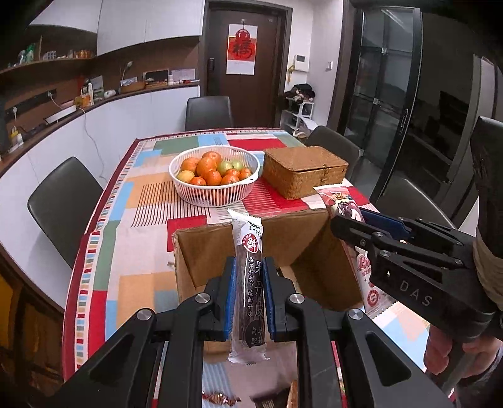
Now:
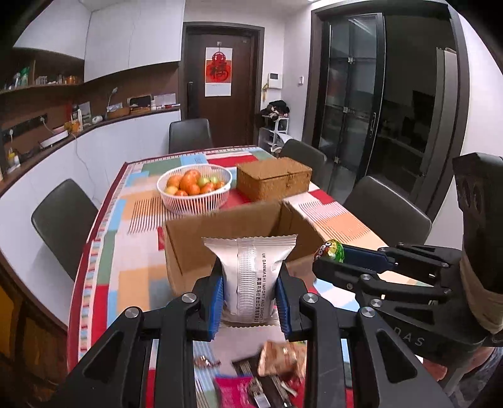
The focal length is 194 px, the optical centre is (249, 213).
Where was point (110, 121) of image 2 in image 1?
[123, 96]
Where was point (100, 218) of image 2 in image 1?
[102, 205]
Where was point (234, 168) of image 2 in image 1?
[260, 153]
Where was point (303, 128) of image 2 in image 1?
[329, 116]
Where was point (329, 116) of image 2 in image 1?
[356, 105]
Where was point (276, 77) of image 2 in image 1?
[302, 59]
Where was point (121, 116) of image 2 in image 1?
[135, 91]
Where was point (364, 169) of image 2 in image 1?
[390, 166]
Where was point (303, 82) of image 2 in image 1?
[332, 68]
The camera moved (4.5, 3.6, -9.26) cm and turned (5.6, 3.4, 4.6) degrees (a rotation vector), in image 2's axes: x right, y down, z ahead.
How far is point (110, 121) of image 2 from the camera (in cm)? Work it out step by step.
In image 1: (123, 96)
Lens distortion: too large to triangulate
Estimated depth ≈ 137.1 cm
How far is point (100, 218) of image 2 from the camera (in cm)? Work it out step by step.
In image 1: (102, 205)
Lens distortion: too large to triangulate
Estimated depth ≈ 52.8 cm
